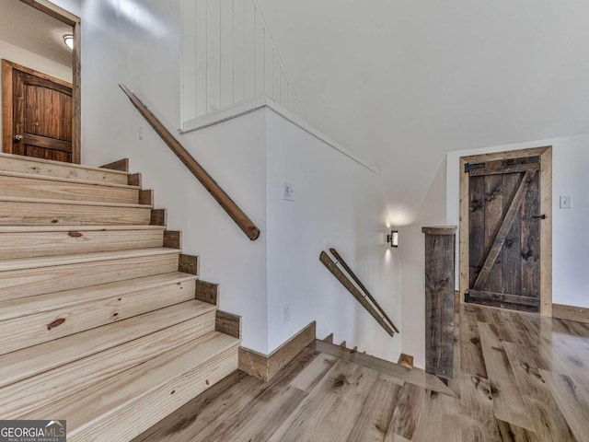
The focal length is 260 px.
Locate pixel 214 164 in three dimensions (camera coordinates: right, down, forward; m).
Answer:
(-0.52, -0.37, 1.67)

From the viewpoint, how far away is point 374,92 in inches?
99.6

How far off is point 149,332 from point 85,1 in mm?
4007

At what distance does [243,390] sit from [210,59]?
2.54 meters

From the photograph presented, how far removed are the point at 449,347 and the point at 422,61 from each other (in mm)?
2223

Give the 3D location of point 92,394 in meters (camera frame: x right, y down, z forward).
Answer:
(-0.82, 0.70, 1.04)

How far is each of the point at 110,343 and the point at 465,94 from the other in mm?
3122

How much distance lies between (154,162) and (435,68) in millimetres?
2525

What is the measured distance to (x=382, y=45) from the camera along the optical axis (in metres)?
2.24

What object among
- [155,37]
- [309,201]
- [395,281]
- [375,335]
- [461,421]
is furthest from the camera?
[395,281]

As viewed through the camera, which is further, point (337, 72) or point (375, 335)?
point (375, 335)

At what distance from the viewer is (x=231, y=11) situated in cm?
246

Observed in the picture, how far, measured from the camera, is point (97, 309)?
127 cm

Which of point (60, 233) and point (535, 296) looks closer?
point (60, 233)

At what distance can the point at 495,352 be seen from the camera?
71.2 inches

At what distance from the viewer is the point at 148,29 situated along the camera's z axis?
231cm

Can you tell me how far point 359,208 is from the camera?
279 cm

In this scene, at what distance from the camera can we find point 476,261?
2.94 metres

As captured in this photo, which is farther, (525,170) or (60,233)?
(525,170)

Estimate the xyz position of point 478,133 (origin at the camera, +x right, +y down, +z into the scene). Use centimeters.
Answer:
(189, -91, 266)

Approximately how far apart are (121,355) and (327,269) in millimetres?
1450

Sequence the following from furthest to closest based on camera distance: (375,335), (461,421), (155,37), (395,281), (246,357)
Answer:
(395,281)
(375,335)
(155,37)
(246,357)
(461,421)

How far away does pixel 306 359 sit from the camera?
1626 millimetres
